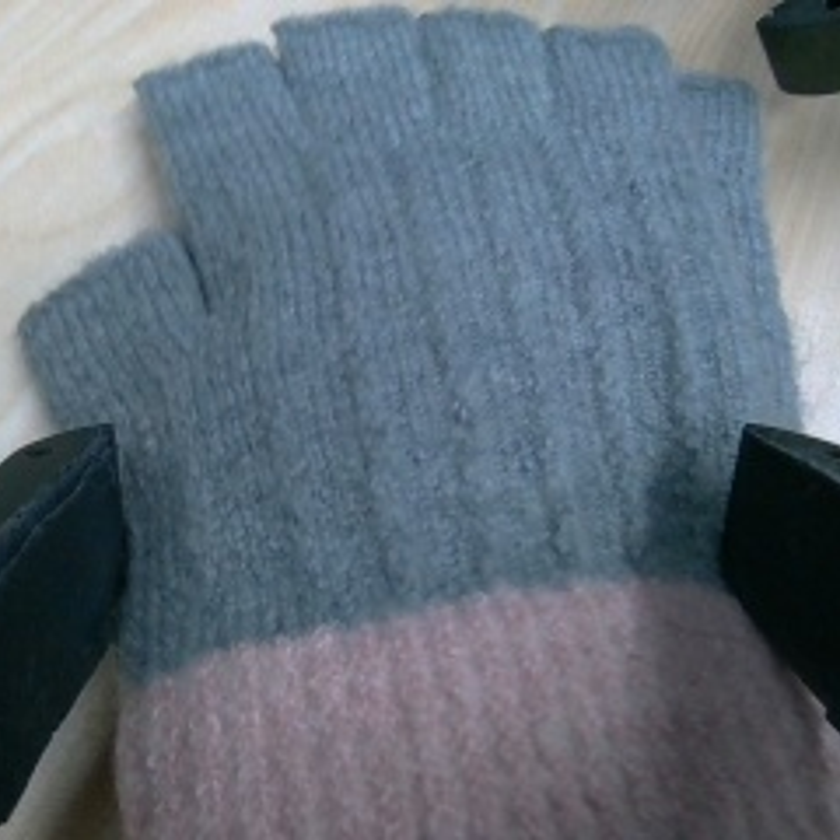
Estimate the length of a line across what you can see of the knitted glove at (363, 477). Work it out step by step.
True size ≈ 9.4 cm
Edges: (132, 527), (792, 386)
Size in pixels = √((792 − 132)² + (527 − 386)²) = 675 px
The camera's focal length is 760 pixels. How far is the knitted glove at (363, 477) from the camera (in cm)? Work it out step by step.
Depth = focal length × true size / size in pixels = 760 × 9.4 / 675 = 10.6 cm
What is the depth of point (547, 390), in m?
0.098
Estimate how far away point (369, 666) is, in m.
0.085
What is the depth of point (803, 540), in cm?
8.2
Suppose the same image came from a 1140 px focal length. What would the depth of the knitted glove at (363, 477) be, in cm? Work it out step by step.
Depth = focal length × true size / size in pixels = 1140 × 9.4 / 675 = 15.9 cm
